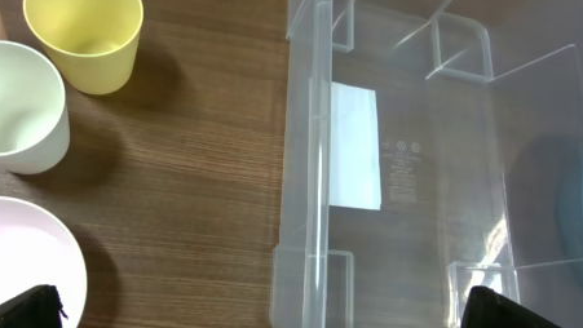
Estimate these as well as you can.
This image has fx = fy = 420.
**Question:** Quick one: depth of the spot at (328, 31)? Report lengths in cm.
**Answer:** 27.5 cm.

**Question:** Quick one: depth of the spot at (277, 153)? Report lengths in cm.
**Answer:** 37.8 cm.

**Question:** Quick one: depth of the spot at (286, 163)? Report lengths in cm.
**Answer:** 37.4 cm.

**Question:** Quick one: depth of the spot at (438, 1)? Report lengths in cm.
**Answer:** 44.4 cm.

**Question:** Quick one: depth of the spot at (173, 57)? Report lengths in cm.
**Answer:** 37.3 cm.

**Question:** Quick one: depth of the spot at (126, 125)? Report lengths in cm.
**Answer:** 34.2 cm.

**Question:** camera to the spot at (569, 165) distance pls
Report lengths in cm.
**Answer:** 38.1 cm.

